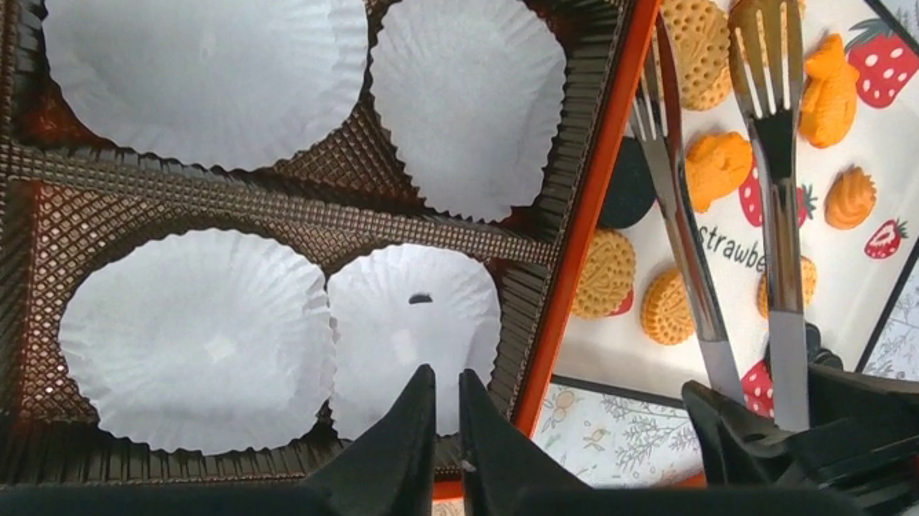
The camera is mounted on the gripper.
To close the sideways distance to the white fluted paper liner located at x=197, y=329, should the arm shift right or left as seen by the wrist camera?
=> left
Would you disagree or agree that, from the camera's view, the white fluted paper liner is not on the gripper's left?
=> disagree
